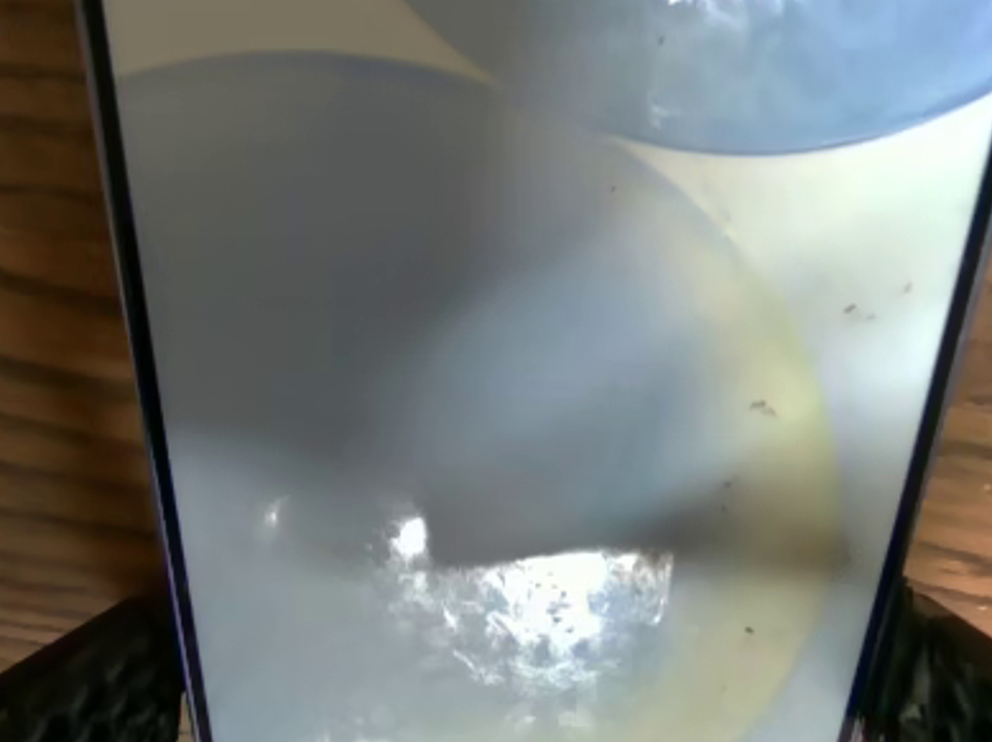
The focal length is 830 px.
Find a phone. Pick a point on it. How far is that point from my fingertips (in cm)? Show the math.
Where the fingertips would meet: at (488, 641), depth ≈ 9.5 cm
Phone: at (559, 144), depth ≈ 6.9 cm
Ahead = object depth - fingertip depth = 6.9 - 9.5 = -2.6 cm
Right of the fingertips ≈ 0.6 cm
Down from the fingertips ≈ -5.1 cm
Distance = √(ahead² + right² + down²) = √((-2.6)² + 0.6² + (-5.1)²) = 5.8 cm
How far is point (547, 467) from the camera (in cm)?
8.1
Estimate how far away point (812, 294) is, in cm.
7.5
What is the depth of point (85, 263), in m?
0.078
